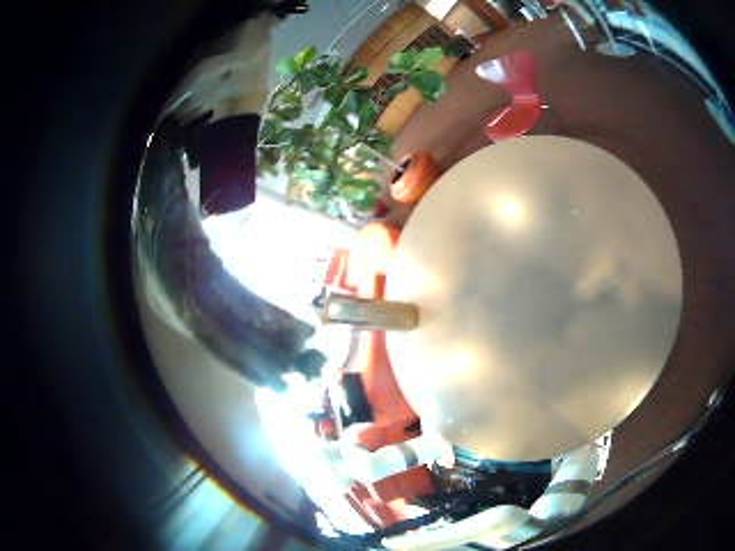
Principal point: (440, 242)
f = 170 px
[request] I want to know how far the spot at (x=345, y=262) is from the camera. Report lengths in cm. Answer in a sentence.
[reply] The spot at (x=345, y=262) sits 286.7 centimeters from the camera.
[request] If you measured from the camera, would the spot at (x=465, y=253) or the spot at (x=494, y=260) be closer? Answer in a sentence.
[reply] Between the spot at (x=465, y=253) and the spot at (x=494, y=260), the one more in the foreground is the spot at (x=494, y=260).
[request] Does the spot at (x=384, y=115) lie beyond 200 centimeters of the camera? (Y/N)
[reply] Y
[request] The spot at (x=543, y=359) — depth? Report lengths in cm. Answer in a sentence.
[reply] From the viewpoint of this photo, the spot at (x=543, y=359) is 24.8 centimeters away.
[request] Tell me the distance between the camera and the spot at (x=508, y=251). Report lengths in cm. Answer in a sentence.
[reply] The spot at (x=508, y=251) is at a depth of 37.6 centimeters.
